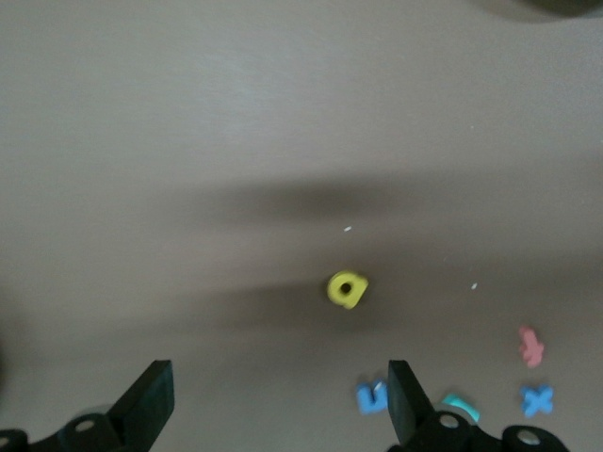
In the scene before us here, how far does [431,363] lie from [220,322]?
0.584 ft

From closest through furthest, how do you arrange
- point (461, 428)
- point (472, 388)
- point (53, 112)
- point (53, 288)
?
point (461, 428) < point (53, 112) < point (53, 288) < point (472, 388)

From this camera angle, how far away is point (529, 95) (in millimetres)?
250

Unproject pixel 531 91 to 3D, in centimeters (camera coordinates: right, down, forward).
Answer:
(15.7, -9.5, 24.9)

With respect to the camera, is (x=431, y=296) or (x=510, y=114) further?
(x=431, y=296)

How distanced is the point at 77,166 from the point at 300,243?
0.541ft

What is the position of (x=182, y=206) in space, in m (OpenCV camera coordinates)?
(-0.088, -0.017, 0.261)

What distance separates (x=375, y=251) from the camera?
0.276 metres

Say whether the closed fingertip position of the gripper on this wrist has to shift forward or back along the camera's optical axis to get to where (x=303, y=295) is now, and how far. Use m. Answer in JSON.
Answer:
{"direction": "forward", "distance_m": 0.119}

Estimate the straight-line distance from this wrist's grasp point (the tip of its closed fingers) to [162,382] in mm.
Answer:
51

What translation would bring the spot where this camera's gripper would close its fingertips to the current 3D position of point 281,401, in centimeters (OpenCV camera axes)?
(-0.9, 8.3, 14.3)

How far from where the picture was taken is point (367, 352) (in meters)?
0.299

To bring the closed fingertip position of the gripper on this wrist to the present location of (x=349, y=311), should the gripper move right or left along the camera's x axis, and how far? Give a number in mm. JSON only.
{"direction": "right", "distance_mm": 46}

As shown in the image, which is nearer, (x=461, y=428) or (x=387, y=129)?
(x=461, y=428)

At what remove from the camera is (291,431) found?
12.44 inches

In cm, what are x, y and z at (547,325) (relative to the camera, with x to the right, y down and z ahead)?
(20.1, 7.9, 29.9)

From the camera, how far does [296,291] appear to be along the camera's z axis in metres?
0.282

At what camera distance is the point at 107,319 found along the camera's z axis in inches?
11.07

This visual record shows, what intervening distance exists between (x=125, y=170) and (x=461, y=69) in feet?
0.787

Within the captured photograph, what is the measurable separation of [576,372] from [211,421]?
0.317 metres

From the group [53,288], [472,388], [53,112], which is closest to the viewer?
[53,112]

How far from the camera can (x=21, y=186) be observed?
253 millimetres

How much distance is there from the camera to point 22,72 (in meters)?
0.235

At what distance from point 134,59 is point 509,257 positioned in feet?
0.999

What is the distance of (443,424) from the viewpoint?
10.2cm

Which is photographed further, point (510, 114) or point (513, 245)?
point (513, 245)

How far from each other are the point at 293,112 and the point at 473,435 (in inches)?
8.22
